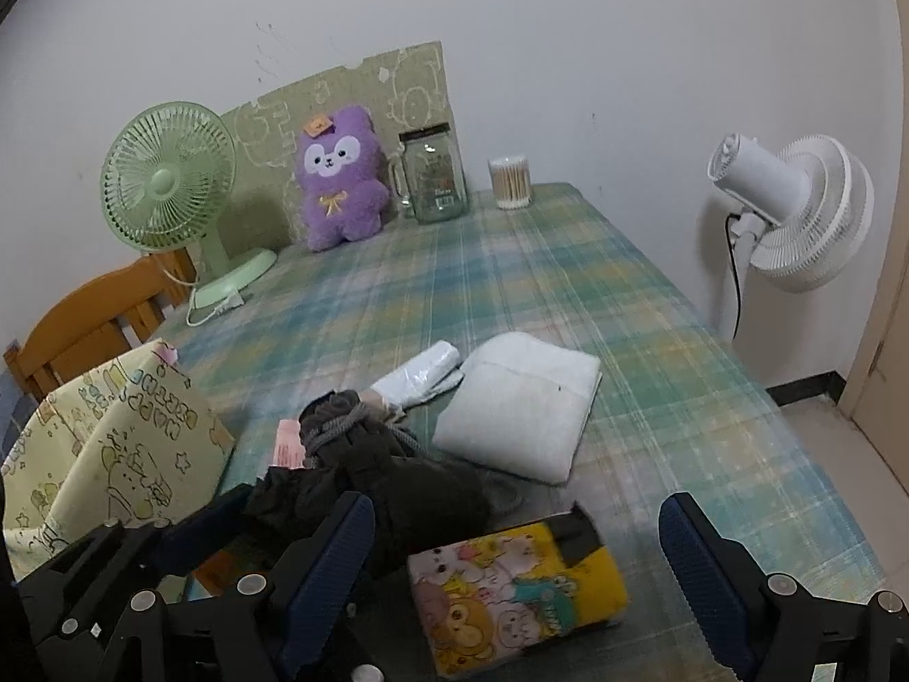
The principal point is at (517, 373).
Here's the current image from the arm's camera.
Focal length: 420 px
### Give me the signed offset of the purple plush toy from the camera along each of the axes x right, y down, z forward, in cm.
(-25.8, -33.8, 50.8)

